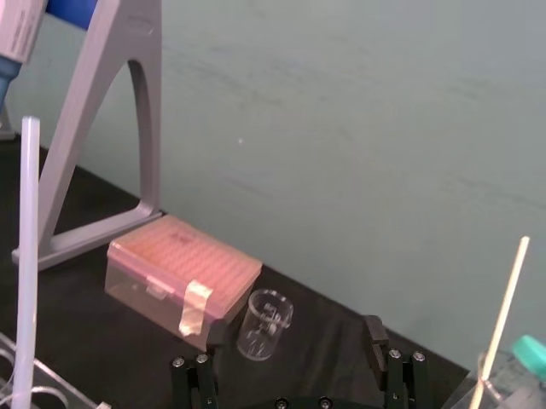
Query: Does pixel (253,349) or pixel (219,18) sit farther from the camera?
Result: pixel (219,18)
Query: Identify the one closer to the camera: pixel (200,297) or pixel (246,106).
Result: pixel (200,297)
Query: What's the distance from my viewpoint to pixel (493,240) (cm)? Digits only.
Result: 58.1
